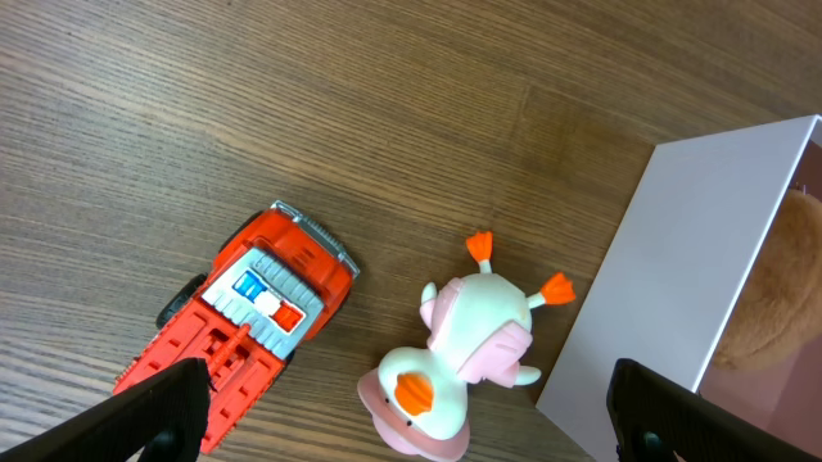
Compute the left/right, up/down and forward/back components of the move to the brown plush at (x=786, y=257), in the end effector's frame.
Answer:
192 mm right, then 32 mm down, then 113 mm forward
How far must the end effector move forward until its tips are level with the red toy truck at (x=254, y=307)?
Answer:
Approx. 58 mm
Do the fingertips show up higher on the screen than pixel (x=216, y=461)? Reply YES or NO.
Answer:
YES
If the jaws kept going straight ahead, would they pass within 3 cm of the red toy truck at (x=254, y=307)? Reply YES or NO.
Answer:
NO
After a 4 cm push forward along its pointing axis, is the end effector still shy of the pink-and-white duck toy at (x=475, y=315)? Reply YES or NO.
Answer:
YES
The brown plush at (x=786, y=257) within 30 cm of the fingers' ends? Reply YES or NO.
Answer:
YES
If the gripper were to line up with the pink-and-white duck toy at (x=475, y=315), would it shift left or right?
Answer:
Right
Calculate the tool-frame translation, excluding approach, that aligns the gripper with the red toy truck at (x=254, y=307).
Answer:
59 mm left, then 23 mm down
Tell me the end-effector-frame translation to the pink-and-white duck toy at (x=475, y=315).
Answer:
33 mm right, then 57 mm down, then 98 mm forward
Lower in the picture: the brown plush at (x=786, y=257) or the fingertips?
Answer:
The fingertips
